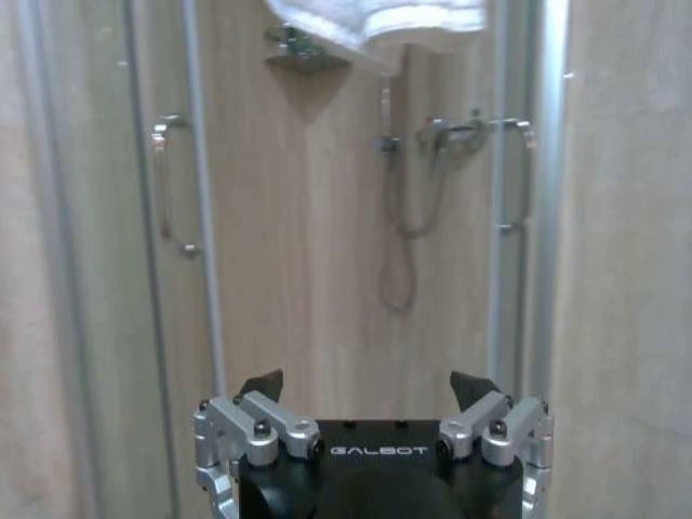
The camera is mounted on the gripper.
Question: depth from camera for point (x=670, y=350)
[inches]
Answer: 29.8 in.

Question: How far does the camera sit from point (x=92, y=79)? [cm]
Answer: 73.7 cm.

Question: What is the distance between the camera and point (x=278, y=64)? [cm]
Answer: 118.7 cm.

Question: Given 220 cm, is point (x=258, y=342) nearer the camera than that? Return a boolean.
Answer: True

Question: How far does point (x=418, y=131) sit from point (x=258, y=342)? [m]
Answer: 0.724 m.

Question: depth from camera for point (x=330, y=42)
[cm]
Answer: 41.5 cm.

